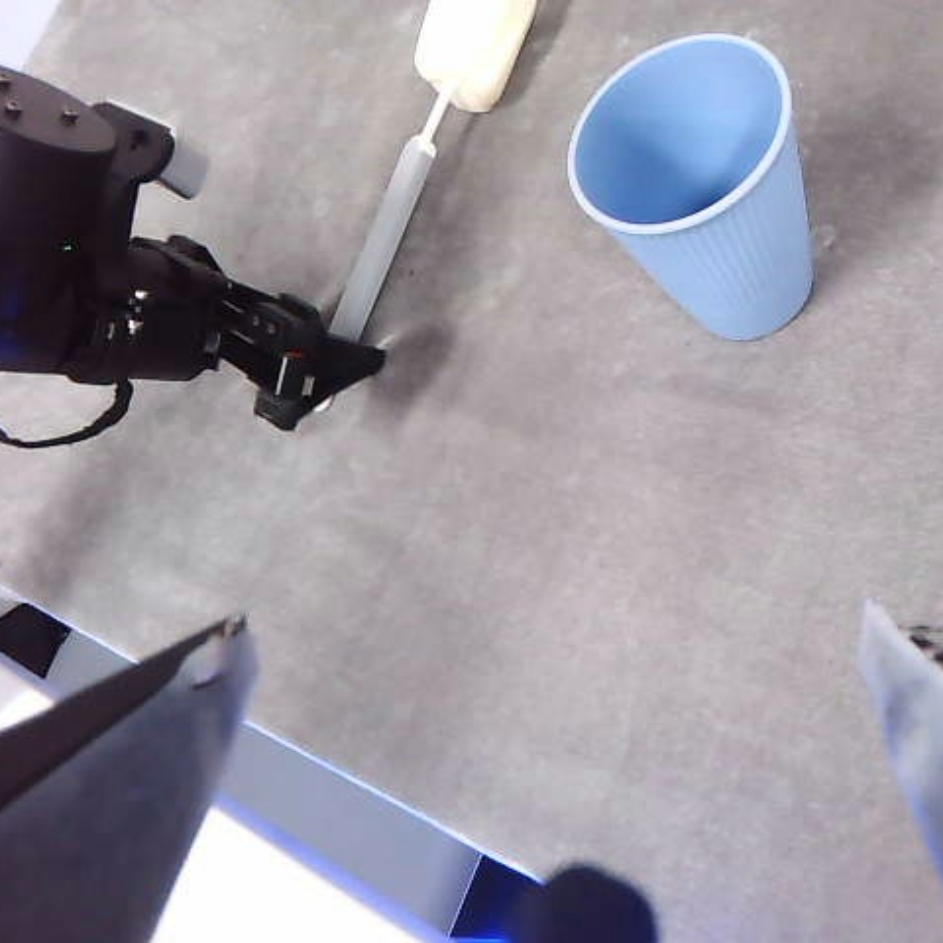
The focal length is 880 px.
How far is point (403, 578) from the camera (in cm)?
43.5
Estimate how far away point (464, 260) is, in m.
0.491
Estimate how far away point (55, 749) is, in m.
0.088
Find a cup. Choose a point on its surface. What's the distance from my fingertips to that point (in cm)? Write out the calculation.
Where the fingertips would meet: at (566, 639), depth ≈ 13.4 cm
Cup: at (684, 162), depth ≈ 37.3 cm
Forward = object depth - fingertip depth = 37.3 - 13.4 = 23.9 cm
Right of the fingertips ≈ 4.9 cm
Down from the fingertips ≈ -15.5 cm
Distance = √(forward² + right² + down²) = √(23.9² + 4.9² + (-15.5)²) = 28.9 cm
